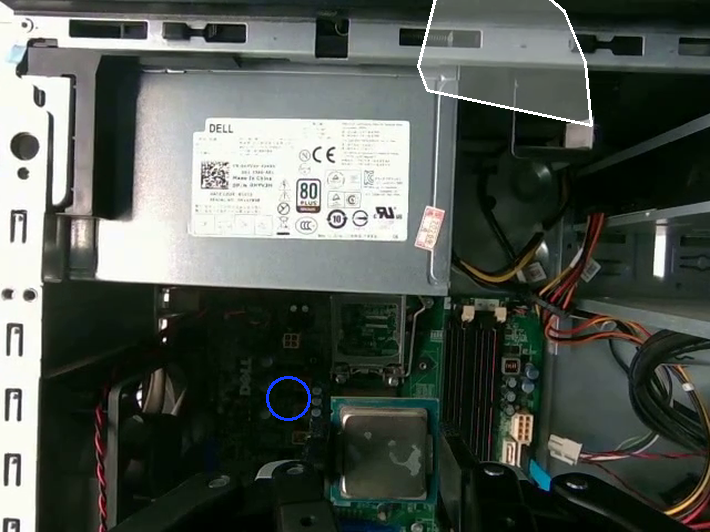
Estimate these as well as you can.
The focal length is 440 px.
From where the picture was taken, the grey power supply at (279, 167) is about 15.6 centimetres away.
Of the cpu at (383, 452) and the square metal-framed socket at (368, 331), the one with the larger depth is the square metal-framed socket.
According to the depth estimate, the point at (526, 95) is 15.4 centimetres from the camera.
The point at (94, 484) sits 16.2 centimetres from the camera.
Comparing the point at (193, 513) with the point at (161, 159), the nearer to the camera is the point at (193, 513).
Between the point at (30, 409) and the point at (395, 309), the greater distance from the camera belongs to the point at (395, 309).
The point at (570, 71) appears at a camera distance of 14.9 centimetres.
